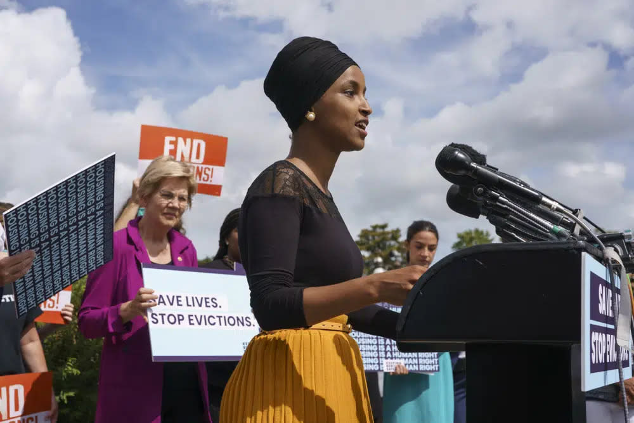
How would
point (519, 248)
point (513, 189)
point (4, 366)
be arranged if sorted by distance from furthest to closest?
point (4, 366) → point (513, 189) → point (519, 248)

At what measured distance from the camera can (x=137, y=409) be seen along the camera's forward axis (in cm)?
331

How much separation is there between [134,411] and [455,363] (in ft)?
11.9

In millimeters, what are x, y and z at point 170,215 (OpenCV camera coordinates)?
(-824, 21, 3836)

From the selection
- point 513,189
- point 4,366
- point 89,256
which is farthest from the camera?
point 4,366

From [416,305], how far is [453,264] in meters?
0.13

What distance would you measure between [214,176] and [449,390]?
10.7ft

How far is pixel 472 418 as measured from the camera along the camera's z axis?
1.62m

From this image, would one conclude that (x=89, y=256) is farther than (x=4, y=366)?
No

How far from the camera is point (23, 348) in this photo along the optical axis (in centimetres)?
413

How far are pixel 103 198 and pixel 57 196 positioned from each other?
26 cm

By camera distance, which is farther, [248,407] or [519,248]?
[248,407]

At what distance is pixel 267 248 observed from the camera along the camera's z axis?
5.96 feet

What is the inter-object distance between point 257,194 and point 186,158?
5.38m

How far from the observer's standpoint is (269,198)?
188cm

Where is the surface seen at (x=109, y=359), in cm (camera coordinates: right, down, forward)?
(-105, 75, 344)

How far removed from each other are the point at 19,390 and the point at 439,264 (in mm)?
2605

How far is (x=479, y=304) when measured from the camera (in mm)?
1521

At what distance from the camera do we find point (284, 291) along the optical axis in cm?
175

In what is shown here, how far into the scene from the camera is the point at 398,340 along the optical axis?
1600 mm

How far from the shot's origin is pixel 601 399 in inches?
93.3

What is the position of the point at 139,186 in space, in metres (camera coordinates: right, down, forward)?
(-1.01, -0.14, 3.87)

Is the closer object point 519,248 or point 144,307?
point 519,248
